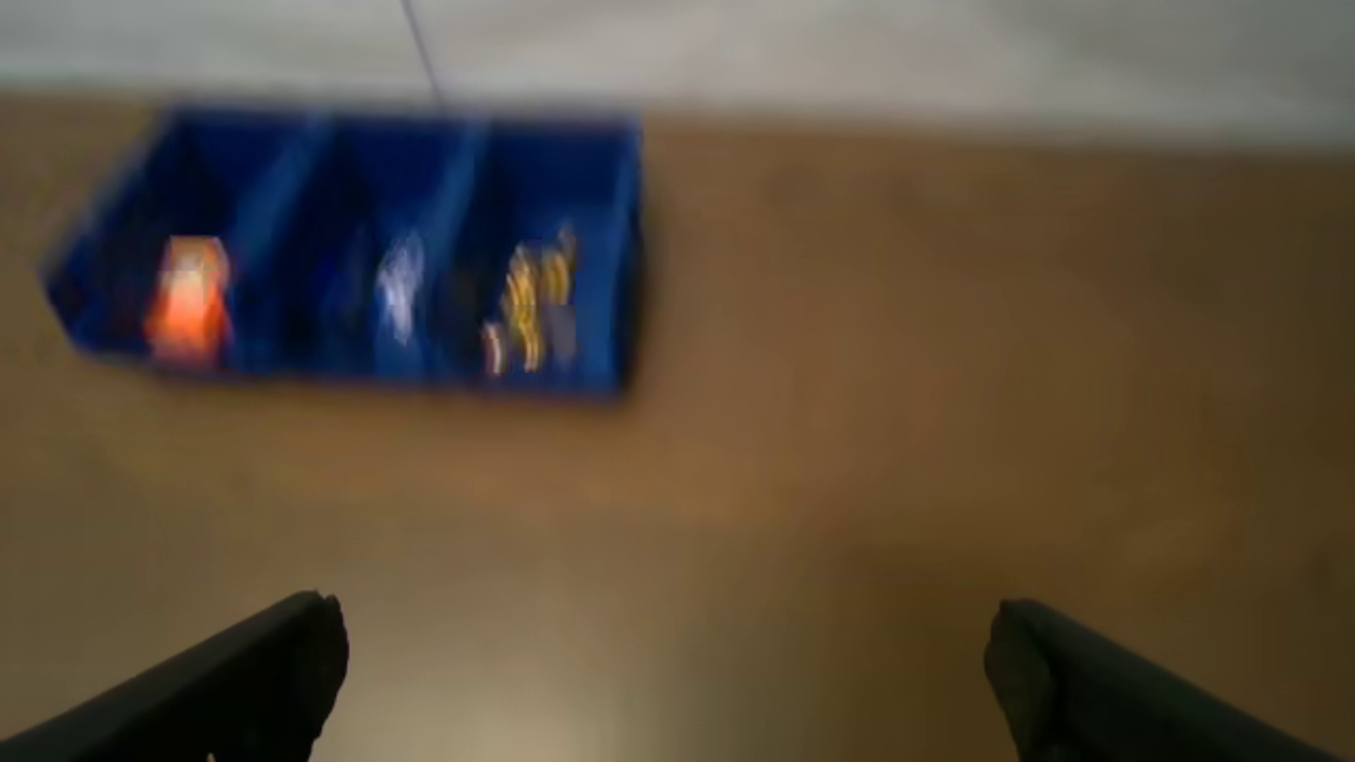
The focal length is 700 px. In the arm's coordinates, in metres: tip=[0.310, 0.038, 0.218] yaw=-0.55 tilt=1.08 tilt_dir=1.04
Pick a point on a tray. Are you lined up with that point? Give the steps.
Tray: at (373, 212)
Going straight down, the gripper lands at: (686, 760)
Gap right in the picture ≈ -0.215 m
Gap up in the picture ≈ 0.321 m
Picture right, in the arm's axes = (cos(yaw), sin(yaw)) = (cos(-0.55), sin(-0.55)) = (0.853, -0.523)
Picture up, in the arm's axes = (-sin(yaw), cos(yaw)) = (0.523, 0.853)
Move = gap right × picture right + gap up × picture up = -0.215 × (0.853, -0.523) + 0.321 × (0.523, 0.853) = (-0.016, 0.386) m
New position = tip + move = (0.310, 0.038) + (-0.016, 0.386) = (0.294, 0.424) m
Length of the move = √((-0.016)² + 0.386²) = 0.386 m
Lined up (within 0.02 m)? 0.386 ≥ 0.02, so no
